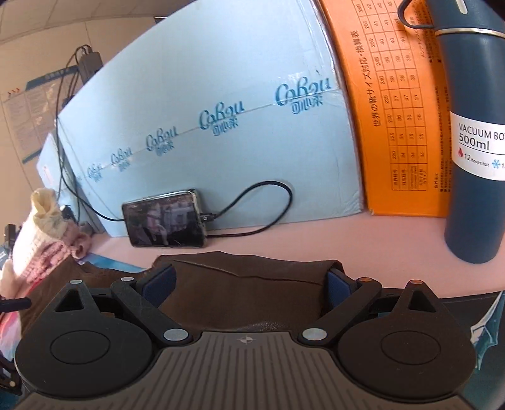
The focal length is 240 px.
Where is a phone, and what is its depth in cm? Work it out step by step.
Location: (162, 221)
Opposite edges: (159, 195), (169, 247)
Span in the image = sqrt((169 - 159)^2 + (247 - 195)^2) = 53 px
Actual span: about 7.4 cm
Depth = focal length * actual span / span in the image = 240 * 7.4 / 53 = 33.5 cm
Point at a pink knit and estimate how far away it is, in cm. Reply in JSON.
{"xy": [76, 244], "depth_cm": 39.6}
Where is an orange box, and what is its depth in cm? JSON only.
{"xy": [404, 136], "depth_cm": 17.2}
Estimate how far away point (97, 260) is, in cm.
36.8
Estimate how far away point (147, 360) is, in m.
0.044
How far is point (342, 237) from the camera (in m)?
0.224
